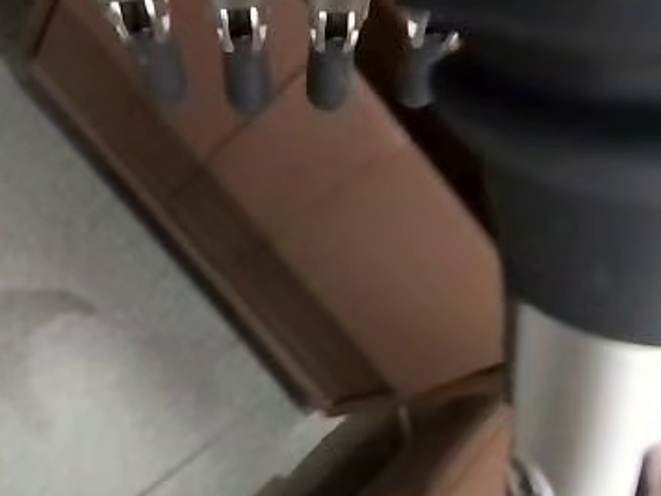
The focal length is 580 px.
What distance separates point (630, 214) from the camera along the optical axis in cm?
5.9

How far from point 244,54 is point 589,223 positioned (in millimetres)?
131

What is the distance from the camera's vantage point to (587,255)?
0.211ft

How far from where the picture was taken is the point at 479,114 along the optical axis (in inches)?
2.61

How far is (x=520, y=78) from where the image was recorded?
0.062 m

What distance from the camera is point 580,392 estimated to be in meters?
0.076

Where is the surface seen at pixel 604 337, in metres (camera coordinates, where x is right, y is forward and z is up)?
(0.030, 0.069, -0.010)

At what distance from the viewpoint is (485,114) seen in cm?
6.5

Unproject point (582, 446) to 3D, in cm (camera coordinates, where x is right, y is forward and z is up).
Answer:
(3.2, 8.0, -2.6)

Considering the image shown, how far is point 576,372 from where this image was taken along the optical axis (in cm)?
7.4

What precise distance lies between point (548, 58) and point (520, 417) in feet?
0.169

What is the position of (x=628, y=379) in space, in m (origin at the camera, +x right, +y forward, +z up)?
(0.033, 0.071, -0.015)

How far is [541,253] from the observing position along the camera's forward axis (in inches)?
2.71

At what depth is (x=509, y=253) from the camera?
7.6 cm

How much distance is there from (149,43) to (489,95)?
0.115 m
